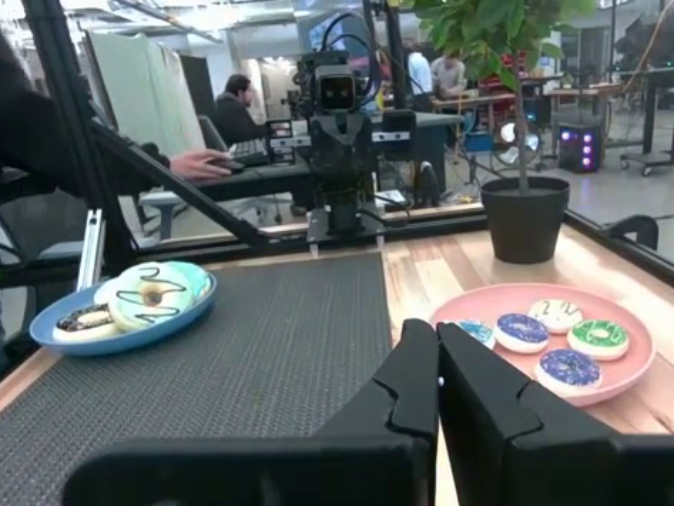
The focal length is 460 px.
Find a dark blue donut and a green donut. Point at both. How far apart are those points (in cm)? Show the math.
Dark blue donut: pixel (567, 365), depth ≈ 36.7 cm
Green donut: pixel (603, 334), depth ≈ 40.3 cm
Difference across the image ≈ 4.9 cm
Depth difference = 40.3 - 36.7 = 3.6 cm
Straight-line distance = √(difference across the image² + depth difference²) = √(4.9² + 3.6²) = 6.1 cm
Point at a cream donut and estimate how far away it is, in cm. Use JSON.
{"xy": [153, 294], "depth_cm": 50.3}
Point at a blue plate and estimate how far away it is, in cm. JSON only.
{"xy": [127, 341], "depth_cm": 47.6}
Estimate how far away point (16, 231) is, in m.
0.759
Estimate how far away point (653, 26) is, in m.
3.763
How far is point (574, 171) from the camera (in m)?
4.121
